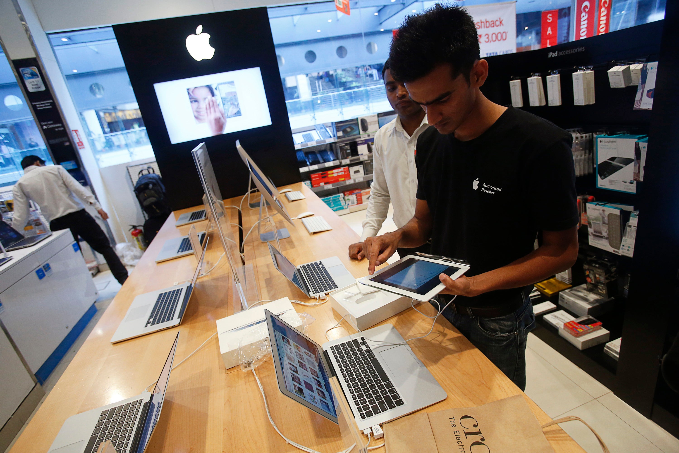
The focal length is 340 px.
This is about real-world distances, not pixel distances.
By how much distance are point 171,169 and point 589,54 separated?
12.0ft

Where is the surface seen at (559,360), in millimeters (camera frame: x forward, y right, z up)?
(2262, 1444, -879)

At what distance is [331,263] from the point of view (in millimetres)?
1843

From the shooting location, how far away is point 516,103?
106 inches

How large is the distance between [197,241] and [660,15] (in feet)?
17.1

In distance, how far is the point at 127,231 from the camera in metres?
5.42

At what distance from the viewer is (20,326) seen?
108 inches

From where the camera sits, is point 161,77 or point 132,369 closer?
point 132,369

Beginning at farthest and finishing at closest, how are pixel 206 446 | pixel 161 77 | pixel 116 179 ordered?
pixel 116 179 > pixel 161 77 > pixel 206 446

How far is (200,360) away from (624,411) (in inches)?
85.8

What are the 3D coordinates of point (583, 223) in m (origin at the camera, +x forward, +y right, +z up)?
(2.31, 1.64, 0.02)

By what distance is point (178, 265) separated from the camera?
90.8 inches

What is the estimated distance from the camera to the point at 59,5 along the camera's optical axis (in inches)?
171

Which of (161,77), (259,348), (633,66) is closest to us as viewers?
(259,348)

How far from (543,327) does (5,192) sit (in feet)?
21.8

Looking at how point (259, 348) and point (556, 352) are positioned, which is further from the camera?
point (556, 352)

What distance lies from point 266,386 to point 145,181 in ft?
15.2

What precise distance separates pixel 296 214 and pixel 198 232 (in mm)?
788

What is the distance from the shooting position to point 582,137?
7.34 feet

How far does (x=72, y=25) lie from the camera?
4.41m

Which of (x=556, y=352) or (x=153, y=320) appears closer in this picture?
(x=153, y=320)

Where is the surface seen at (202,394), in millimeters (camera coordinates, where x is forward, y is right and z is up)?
(1135, -450, -552)

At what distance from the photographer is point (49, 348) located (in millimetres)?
3010
